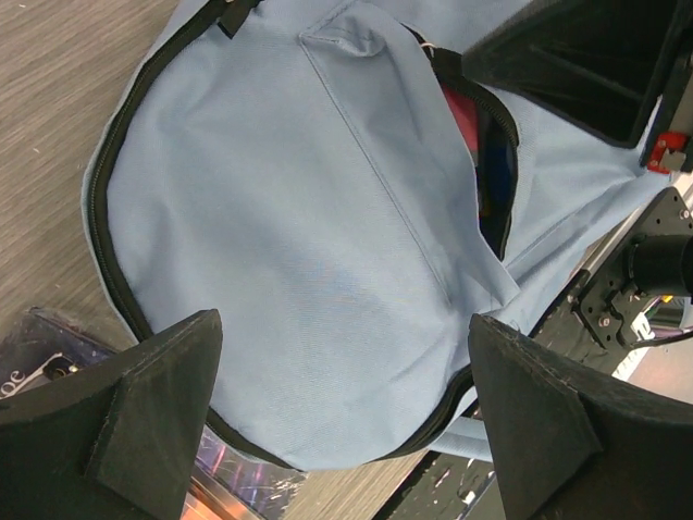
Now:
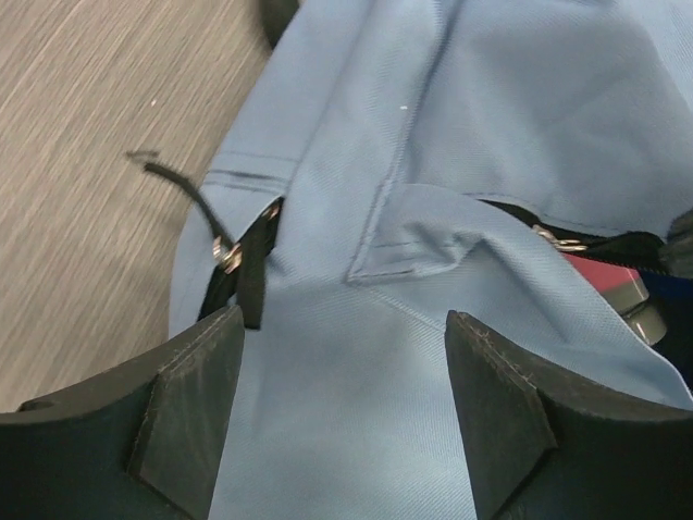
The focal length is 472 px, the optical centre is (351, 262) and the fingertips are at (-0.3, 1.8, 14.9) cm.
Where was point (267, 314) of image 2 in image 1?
[239, 35]
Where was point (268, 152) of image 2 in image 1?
out of view
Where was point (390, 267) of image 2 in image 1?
[326, 36]
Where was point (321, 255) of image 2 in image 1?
[290, 16]
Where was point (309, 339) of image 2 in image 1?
[257, 64]
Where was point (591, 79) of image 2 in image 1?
out of view
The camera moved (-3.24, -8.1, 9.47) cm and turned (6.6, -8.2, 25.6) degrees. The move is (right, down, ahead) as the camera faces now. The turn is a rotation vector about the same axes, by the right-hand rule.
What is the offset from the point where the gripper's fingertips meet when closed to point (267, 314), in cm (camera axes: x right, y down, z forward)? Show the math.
In image 1: (239, 35)
Lens distortion: small
Corrected for the turn = (239, 35) rotated by (-6.6, 8.2, -25.6) degrees = (241, 154)
Shift in y = 154 - 314 = -160 px
Pixels from centre = 154 - 262 = -108 px
Depth = (focal length * move down - pixels from centre * move ahead) / shift = (472 * (-8.1) - (-108) * 9.47) / (-160) = (-3823.2 - (-1022.76)) / (-160) = -2800.44 / (-160) = 17.5 cm
Right of the camera = (x - centre x) * depth / focal length = (267 - 351) * 17.5 / 472 = -3.1 cm
Down from the camera = (y - centre y) * depth / focal length = (314 - 262) * 17.5 / 472 = 1.9 cm
From the fingertips = (right, down, depth) - fingertips = (-3.1, 1.9, 17.5) - (-0.3, 1.8, 14.9) = (-2.8, 0.1, 2.6) cm
Between the fingers? no
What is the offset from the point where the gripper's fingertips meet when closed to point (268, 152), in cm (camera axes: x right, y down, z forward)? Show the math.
In image 1: out of view, so can't triangulate
Estimated depth: about 19.4 cm
Right of the camera = (x - centre x) * depth / focal length = (268 - 351) * 19.4 / 472 = -3.4 cm
Down from the camera = (y - centre y) * depth / focal length = (152 - 262) * 19.4 / 472 = -4.5 cm
From the fingertips = (right, down, depth) - fingertips = (-3.4, -4.5, 19.4) - (-0.3, 1.8, 14.9) = (-3.1, -6.3, 4.5) cm
Between the fingers? no
